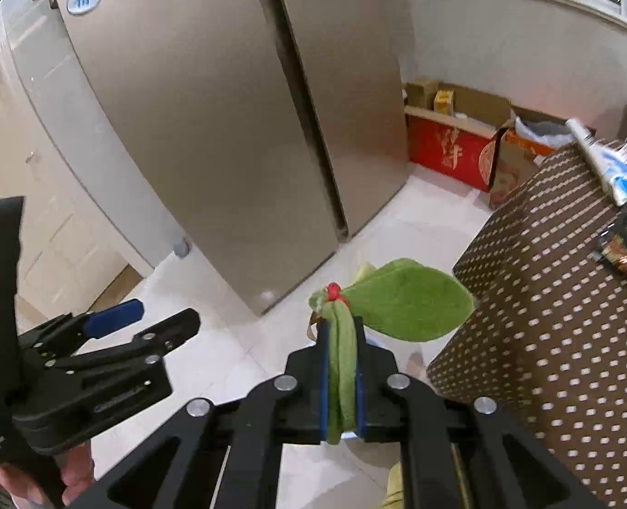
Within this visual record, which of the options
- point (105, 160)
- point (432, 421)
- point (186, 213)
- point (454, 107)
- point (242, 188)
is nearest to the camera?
point (432, 421)

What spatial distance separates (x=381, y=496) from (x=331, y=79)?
3.900 ft

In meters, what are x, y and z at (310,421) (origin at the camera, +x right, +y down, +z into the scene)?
(-0.001, 0.044, 0.065)

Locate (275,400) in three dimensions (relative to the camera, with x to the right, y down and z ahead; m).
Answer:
(-0.011, 0.039, 0.069)

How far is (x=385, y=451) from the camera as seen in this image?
633 mm

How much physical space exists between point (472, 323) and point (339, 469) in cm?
71.6

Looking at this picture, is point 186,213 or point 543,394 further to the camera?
point 186,213

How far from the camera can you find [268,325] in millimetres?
998

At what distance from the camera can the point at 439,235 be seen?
104.2 cm

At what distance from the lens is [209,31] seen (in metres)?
0.425

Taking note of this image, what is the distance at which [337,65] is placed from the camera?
2.209 ft

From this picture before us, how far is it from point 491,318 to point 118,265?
6.584 ft

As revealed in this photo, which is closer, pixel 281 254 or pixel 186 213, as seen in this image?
pixel 186 213

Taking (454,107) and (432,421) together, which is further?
(454,107)

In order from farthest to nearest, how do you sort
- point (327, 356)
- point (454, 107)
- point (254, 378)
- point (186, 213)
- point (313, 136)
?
1. point (454, 107)
2. point (254, 378)
3. point (313, 136)
4. point (186, 213)
5. point (327, 356)

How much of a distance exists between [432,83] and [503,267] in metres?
1.226

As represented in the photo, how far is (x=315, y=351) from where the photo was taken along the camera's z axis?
3.69 inches

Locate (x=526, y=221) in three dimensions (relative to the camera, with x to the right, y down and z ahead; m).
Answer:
(0.163, -0.026, 0.170)

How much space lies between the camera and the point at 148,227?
127.0 cm

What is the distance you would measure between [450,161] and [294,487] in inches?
56.36

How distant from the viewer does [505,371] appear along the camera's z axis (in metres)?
0.140

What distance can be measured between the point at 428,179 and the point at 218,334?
117.6 centimetres

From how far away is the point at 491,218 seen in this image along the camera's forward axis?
284 mm
